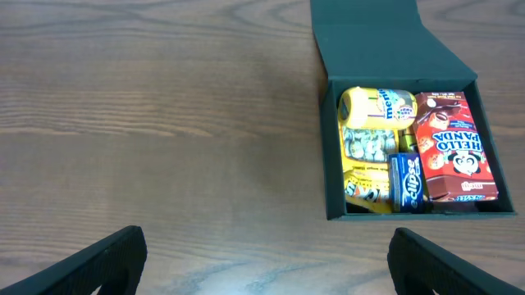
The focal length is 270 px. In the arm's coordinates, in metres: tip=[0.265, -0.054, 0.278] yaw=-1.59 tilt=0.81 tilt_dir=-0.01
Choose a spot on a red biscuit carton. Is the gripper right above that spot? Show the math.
Red biscuit carton: at (456, 169)
Going straight down, the gripper lands at: (264, 244)
Offset right in the image ≈ 0.226 m
Offset up in the image ≈ 0.086 m
Image right, in the arm's axes = (cos(yaw), sin(yaw)) = (cos(-1.59), sin(-1.59)) = (-0.019, -1.000)
Image up, in the arm's axes = (-sin(yaw), cos(yaw)) = (1.000, -0.019)
Move = offset right × image right + offset up × image up = 0.226 × (-0.019, -1.000) + 0.086 × (1.000, -0.019) = (0.082, -0.228) m
Target = tip + move = (0.265, -0.054) + (0.082, -0.228) = (0.347, -0.282) m
Length of the move = √(0.082² + (-0.228)²) = 0.242 m
Lined up (within 0.02 m)? 0.242 ≥ 0.02, so no
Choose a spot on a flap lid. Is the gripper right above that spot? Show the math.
Flap lid: at (376, 42)
Going straight down, the gripper lands at: (264, 244)
Offset right in the image ≈ 0.178 m
Offset up in the image ≈ 0.313 m
Image right, in the arm's axes = (cos(yaw), sin(yaw)) = (cos(-1.59), sin(-1.59)) = (-0.019, -1.000)
Image up, in the arm's axes = (-sin(yaw), cos(yaw)) = (1.000, -0.019)
Move = offset right × image right + offset up × image up = 0.178 × (-0.019, -1.000) + 0.313 × (1.000, -0.019) = (0.310, -0.184) m
Target = tip + move = (0.265, -0.054) + (0.310, -0.184) = (0.575, -0.238) m
Length of the move = √(0.310² + (-0.184)²) = 0.360 m
Lined up (within 0.02 m)? 0.360 ≥ 0.02, so no
